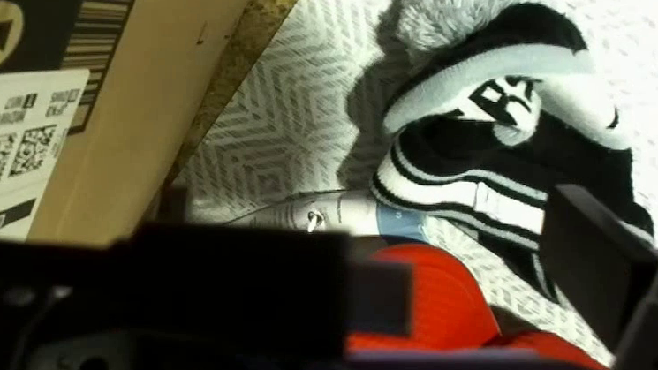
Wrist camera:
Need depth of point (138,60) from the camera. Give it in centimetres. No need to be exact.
Around 25 centimetres.
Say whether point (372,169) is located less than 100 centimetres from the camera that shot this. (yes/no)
yes
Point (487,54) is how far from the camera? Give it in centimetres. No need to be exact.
I'd estimate 32 centimetres.
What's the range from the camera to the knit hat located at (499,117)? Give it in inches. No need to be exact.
Roughly 13 inches from the viewpoint.
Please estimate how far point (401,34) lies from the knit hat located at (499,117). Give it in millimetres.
That's roughly 84 millimetres.
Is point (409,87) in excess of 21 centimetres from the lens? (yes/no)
yes
